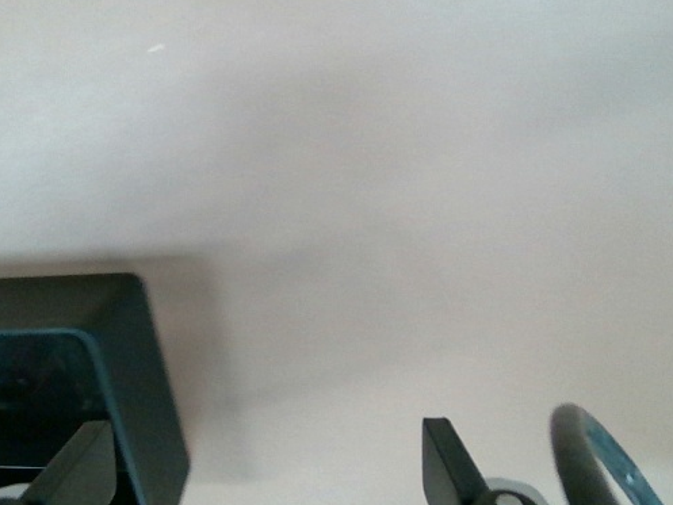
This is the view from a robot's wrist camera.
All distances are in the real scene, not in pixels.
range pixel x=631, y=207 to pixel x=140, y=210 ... 0.366 meters.
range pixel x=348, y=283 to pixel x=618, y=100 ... 0.226 meters.
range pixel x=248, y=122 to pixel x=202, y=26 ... 0.072 meters.
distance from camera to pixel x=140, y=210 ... 0.411 meters.
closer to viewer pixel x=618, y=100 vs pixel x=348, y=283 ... Pixel x=618, y=100.
